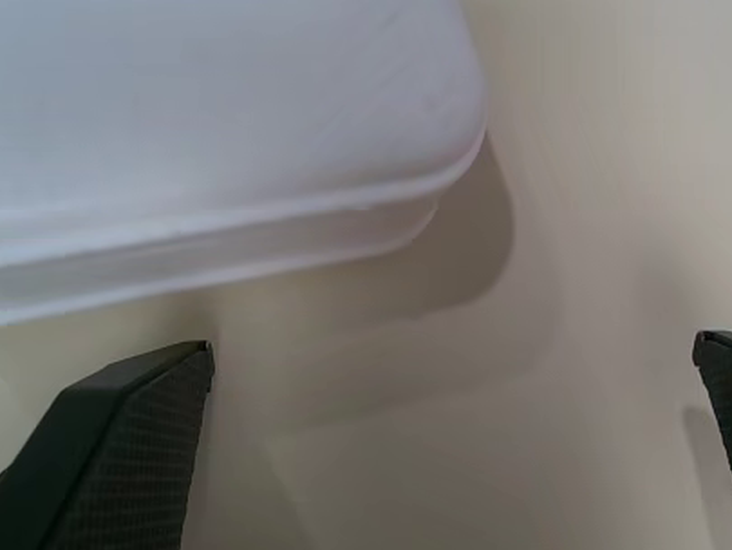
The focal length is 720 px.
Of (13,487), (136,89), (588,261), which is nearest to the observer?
(13,487)

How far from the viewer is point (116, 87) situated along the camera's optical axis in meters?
0.09

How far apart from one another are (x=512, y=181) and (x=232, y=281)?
0.05 metres

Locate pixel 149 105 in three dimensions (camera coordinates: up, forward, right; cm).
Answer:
(2.0, 8.7, -2.6)

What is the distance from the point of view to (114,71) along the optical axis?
87mm

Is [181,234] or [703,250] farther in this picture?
[703,250]

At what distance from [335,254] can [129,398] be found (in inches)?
1.80

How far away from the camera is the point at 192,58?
0.295 ft

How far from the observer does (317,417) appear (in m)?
0.10

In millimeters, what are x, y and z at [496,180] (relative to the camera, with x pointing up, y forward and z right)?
(16, 123, 23)

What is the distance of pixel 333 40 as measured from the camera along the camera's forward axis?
9.4cm

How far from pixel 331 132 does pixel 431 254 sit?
3.3 cm

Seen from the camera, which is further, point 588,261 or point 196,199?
point 588,261

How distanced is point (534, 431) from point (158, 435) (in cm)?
5.8

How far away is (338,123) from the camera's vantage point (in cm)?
9.0

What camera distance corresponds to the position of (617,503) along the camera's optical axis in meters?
0.10

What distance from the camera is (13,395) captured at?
0.315 ft

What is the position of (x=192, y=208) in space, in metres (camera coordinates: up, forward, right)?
(0.008, 0.083, -0.020)

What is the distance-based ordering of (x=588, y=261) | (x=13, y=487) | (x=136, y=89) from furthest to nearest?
(x=588, y=261) → (x=136, y=89) → (x=13, y=487)

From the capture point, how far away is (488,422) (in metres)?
0.11

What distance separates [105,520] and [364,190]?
0.05 meters

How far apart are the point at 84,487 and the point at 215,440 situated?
0.04 metres

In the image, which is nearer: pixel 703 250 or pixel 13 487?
pixel 13 487
